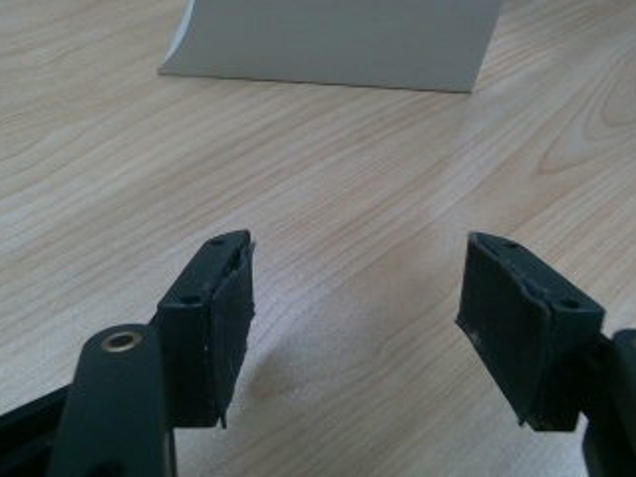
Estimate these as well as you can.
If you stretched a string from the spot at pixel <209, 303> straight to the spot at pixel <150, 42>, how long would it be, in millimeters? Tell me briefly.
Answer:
From the spot at pixel <209, 303> to the spot at pixel <150, 42> it is 179 mm.
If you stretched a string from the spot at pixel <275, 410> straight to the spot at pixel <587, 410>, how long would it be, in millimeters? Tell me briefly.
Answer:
From the spot at pixel <275, 410> to the spot at pixel <587, 410> it is 69 mm.
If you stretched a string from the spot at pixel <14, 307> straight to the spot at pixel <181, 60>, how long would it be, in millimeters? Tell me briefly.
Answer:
From the spot at pixel <14, 307> to the spot at pixel <181, 60> it is 117 mm.
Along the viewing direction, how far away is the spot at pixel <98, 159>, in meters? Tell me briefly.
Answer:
In this image, the depth of the spot at pixel <98, 159> is roughly 0.158 m.
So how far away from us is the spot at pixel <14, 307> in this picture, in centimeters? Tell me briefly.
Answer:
In camera coordinates, the spot at pixel <14, 307> has a depth of 12.3 cm.
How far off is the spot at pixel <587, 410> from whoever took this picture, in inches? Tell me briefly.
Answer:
Along the camera's viewing axis, the spot at pixel <587, 410> is 2.7 in out.
